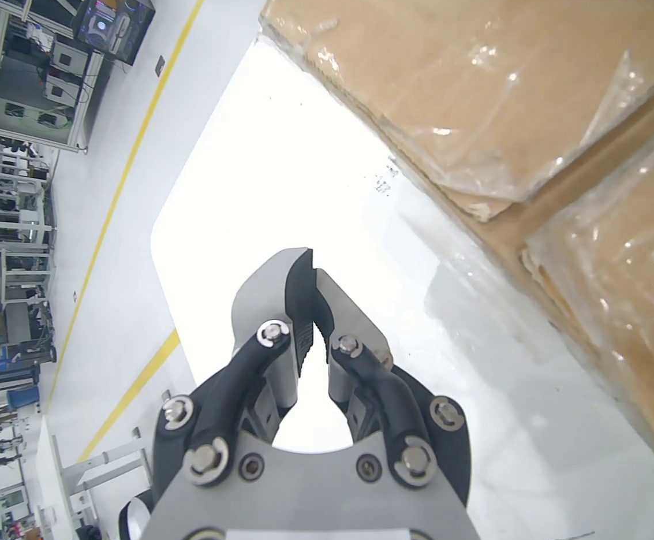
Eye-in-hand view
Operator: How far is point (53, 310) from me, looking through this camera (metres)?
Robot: The camera is 3.350 m from point (53, 310).
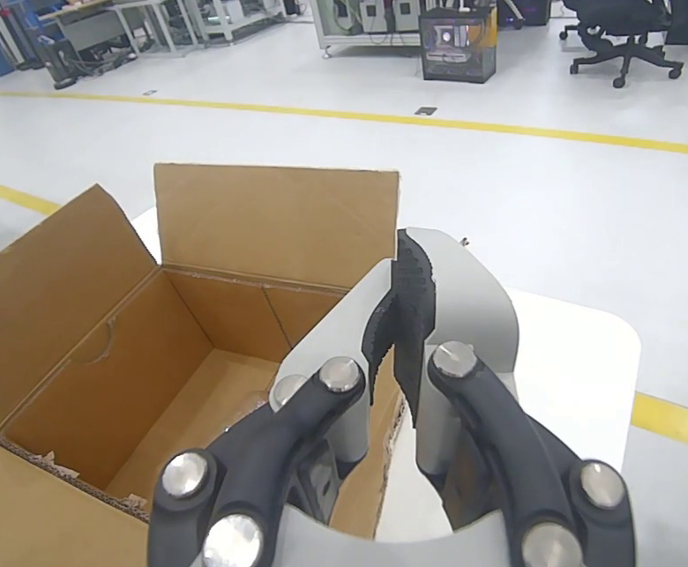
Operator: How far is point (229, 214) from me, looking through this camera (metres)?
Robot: The camera is 0.474 m from point (229, 214).
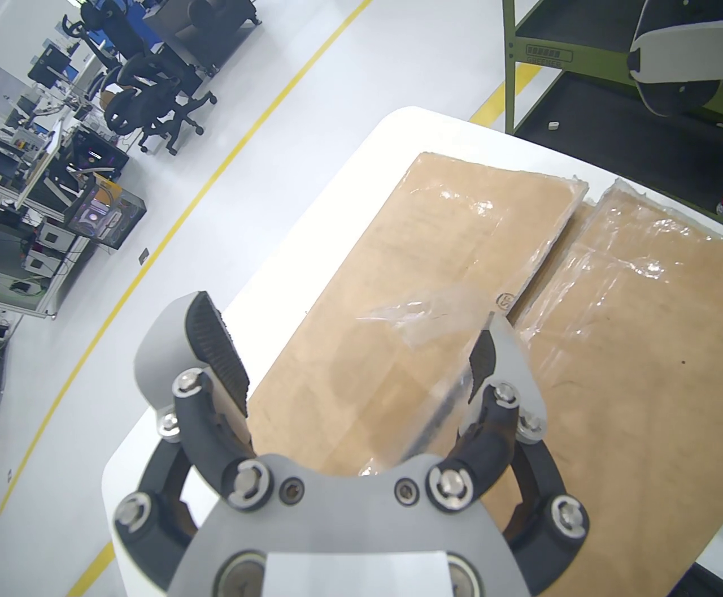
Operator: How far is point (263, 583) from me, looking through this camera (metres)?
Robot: The camera is 0.046 m from point (263, 583).
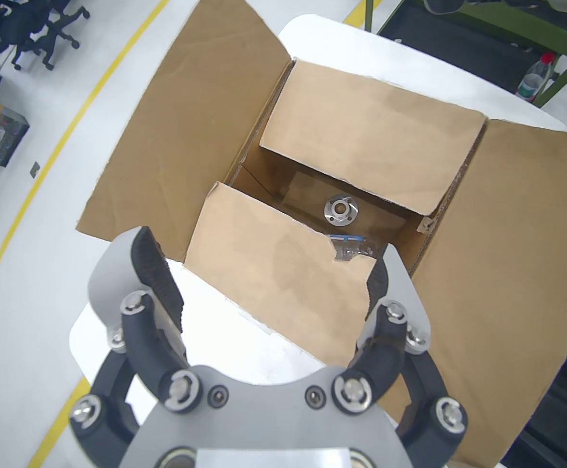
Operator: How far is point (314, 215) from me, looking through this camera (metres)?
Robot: The camera is 0.418 m from point (314, 215).
